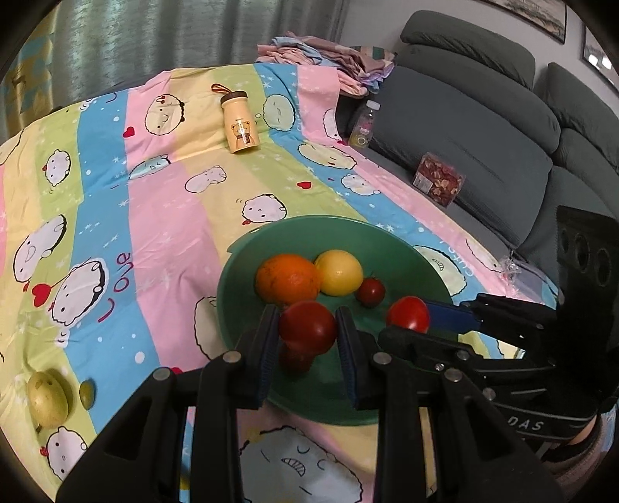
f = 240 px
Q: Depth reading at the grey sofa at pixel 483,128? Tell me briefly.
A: The camera is 48.3 centimetres from the grey sofa at pixel 483,128.
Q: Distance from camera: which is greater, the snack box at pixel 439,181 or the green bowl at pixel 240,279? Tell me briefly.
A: The farther one is the snack box.
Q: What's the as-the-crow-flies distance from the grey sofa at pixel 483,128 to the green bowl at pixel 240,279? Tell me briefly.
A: Roughly 74.1 centimetres.
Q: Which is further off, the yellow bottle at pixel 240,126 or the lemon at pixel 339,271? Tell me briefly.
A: The yellow bottle is further.
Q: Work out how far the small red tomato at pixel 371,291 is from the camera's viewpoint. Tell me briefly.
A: 25.8 centimetres or so.
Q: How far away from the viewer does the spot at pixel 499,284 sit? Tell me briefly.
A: Around 36.1 centimetres.
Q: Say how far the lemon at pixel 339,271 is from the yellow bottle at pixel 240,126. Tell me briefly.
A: It's about 38.6 centimetres.
